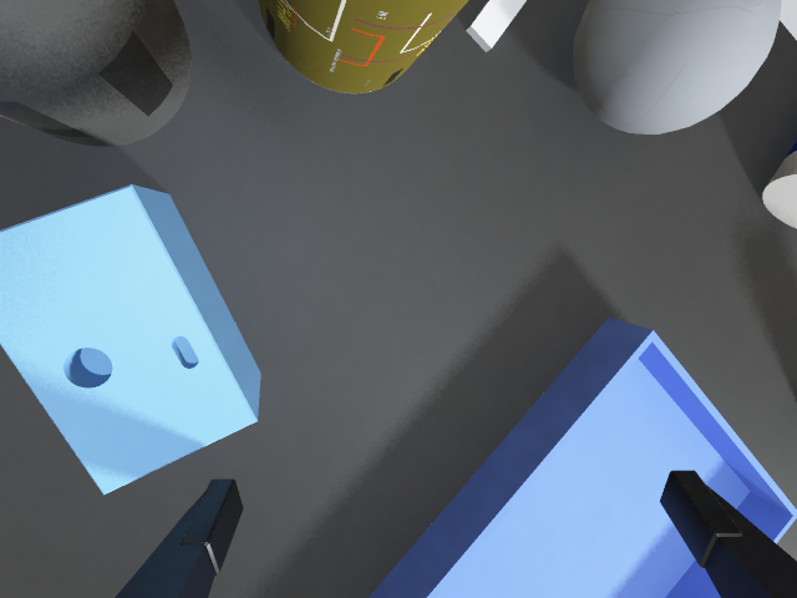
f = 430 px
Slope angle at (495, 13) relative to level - 0 degrees
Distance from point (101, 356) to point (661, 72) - 6.8 inches
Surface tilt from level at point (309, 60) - 90 degrees
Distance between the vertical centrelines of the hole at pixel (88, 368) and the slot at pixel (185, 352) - 0.8 inches
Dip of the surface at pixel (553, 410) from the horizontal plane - 90 degrees
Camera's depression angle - 71 degrees
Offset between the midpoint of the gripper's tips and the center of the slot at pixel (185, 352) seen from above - 2.9 inches
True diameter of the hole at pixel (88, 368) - 0.4 inches
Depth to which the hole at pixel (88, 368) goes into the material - 0.4 inches
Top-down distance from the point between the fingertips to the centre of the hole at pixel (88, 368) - 3.6 inches
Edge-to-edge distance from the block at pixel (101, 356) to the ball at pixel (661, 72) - 5.4 inches
